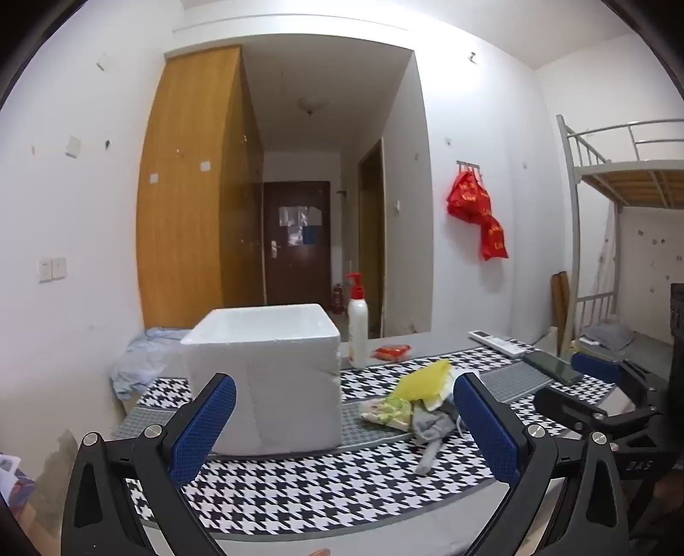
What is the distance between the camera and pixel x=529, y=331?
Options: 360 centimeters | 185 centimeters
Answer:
185 centimeters
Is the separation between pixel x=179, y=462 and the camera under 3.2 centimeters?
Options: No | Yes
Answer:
No
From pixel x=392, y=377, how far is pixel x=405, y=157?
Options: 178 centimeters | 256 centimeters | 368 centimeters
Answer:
178 centimeters
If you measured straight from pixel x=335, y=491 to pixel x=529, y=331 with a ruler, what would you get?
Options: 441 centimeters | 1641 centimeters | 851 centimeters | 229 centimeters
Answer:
229 centimeters
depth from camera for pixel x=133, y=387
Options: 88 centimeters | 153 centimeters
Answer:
88 centimeters
